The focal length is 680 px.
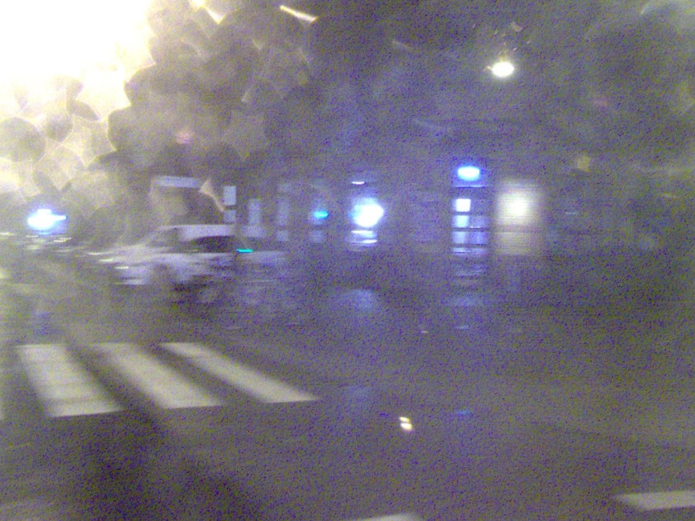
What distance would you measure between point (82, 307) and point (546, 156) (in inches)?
503

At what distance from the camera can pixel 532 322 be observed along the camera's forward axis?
42.0ft

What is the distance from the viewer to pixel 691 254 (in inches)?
703

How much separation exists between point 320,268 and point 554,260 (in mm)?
7623

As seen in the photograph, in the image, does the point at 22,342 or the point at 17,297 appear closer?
the point at 22,342

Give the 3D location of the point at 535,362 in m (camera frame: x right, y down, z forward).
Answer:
(2.32, 1.23, 8.95)

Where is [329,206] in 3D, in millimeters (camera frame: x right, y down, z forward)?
(-634, -1762, 23085)

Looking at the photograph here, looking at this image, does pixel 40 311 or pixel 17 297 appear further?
pixel 17 297

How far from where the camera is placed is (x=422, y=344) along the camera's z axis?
33.2 ft

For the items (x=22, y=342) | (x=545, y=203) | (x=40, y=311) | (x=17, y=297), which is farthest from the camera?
(x=545, y=203)

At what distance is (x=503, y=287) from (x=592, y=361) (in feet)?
33.6

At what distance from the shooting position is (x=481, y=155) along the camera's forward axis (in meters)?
19.7

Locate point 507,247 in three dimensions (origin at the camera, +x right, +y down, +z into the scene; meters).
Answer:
(4.34, -0.35, 19.41)

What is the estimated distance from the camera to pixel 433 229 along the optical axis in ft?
63.8

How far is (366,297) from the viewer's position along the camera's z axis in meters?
16.7

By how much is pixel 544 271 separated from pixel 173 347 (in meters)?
12.7

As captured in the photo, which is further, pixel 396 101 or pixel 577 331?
pixel 396 101

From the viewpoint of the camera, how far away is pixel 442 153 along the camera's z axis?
63.6 ft

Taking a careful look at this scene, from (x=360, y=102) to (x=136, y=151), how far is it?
2844 cm

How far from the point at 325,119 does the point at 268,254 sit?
20.4 ft

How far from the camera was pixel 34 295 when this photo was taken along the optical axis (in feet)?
52.9

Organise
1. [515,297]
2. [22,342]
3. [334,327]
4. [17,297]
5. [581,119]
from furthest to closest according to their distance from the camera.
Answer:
1. [581,119]
2. [515,297]
3. [17,297]
4. [334,327]
5. [22,342]

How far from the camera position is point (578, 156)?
21.2 meters
